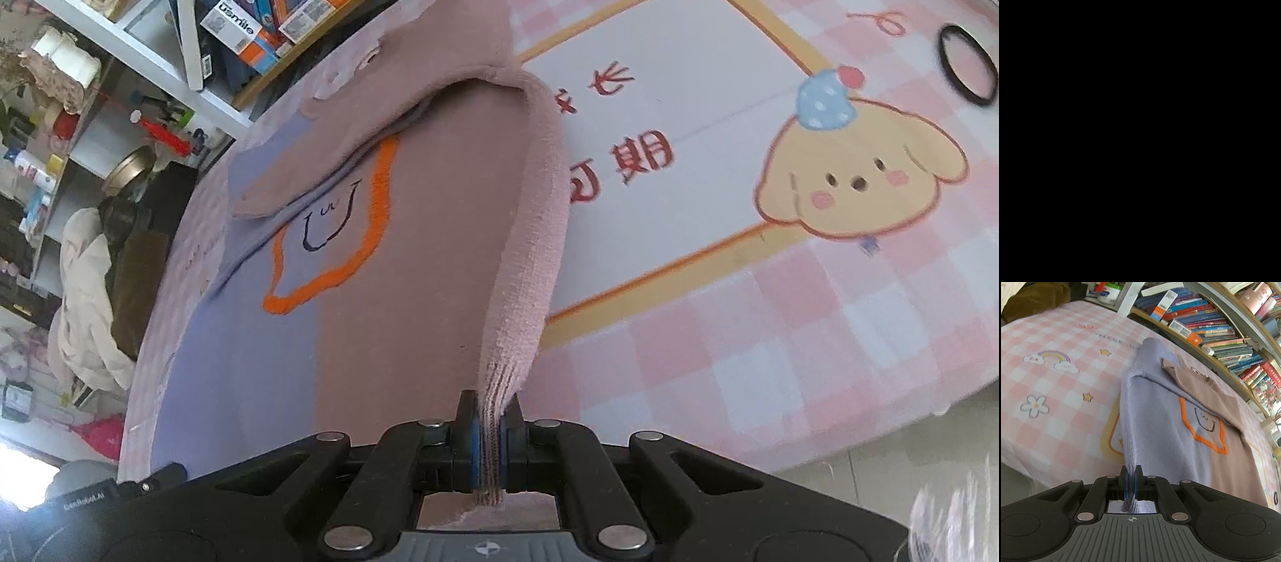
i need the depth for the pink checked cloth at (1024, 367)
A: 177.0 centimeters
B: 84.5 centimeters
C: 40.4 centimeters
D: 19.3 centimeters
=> D: 19.3 centimeters
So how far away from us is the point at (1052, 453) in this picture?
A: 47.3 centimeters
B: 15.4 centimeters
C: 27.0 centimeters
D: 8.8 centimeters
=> B: 15.4 centimeters
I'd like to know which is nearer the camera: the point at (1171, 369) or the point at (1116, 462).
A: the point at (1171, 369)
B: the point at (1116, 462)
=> B: the point at (1116, 462)
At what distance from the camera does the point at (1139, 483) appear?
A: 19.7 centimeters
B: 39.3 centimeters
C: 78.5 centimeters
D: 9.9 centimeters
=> D: 9.9 centimeters
